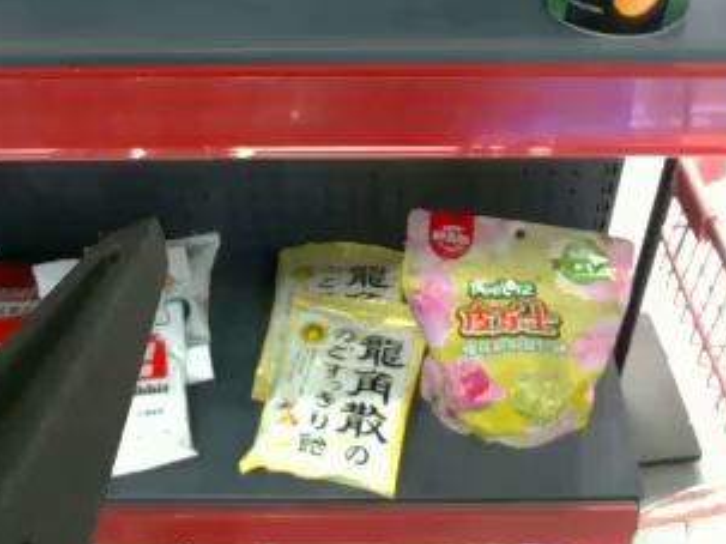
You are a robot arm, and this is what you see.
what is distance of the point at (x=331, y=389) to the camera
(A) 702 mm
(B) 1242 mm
(A)
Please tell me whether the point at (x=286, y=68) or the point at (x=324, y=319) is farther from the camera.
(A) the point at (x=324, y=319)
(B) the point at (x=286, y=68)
(A)
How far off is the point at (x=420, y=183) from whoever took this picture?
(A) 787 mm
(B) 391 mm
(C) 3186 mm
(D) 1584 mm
(A)
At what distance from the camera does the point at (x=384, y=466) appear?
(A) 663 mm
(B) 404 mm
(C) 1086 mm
(A)
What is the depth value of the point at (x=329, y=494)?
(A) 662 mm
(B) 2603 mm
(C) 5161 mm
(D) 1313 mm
(A)
